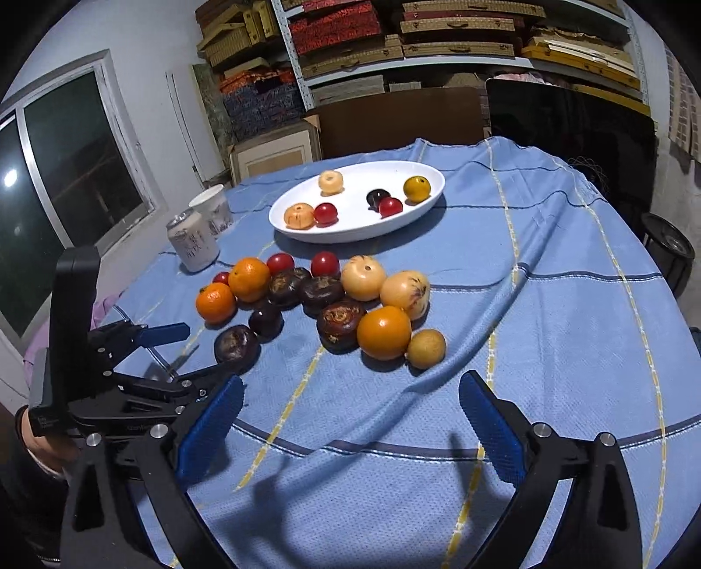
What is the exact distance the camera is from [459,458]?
12.8cm

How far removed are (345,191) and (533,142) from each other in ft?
3.421

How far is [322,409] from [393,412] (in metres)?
0.054

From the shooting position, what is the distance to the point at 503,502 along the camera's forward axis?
0.325 ft

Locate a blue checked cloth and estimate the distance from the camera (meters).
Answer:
(547,306), 0.184 meters

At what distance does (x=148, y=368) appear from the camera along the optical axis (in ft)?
0.794

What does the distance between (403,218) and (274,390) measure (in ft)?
0.694

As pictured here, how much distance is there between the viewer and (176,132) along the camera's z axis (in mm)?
1081

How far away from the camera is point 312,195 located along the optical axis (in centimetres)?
44.0

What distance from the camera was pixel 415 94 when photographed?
3.183 feet

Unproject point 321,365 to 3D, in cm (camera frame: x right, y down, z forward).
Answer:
(-2.4, 5.2, 20.5)

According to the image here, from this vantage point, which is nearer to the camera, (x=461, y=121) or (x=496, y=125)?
(x=496, y=125)

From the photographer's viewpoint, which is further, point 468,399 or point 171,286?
point 171,286

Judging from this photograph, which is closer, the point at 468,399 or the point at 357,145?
the point at 468,399

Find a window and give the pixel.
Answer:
[65, 166]

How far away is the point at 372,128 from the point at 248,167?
0.782m

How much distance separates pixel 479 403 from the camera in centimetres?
9.0

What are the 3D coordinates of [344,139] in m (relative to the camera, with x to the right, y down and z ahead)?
(-0.042, -0.819, 1.223)

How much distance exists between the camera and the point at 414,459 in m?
0.136
